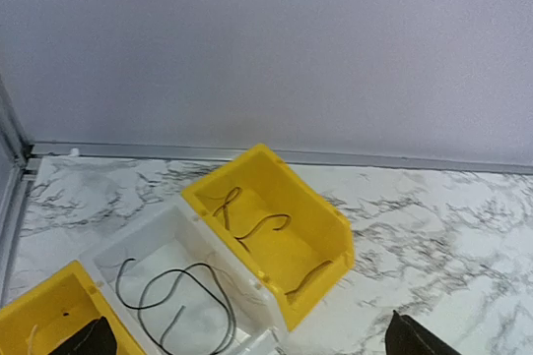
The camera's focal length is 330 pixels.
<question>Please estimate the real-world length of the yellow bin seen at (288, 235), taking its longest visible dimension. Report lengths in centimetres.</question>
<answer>around 17.8 centimetres</answer>
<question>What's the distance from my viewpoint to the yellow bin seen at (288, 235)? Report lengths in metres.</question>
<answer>around 0.410 metres</answer>
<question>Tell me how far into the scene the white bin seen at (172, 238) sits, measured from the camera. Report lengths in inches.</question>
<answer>around 14.8 inches</answer>
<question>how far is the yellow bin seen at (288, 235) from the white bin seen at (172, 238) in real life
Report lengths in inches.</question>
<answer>around 5.6 inches</answer>
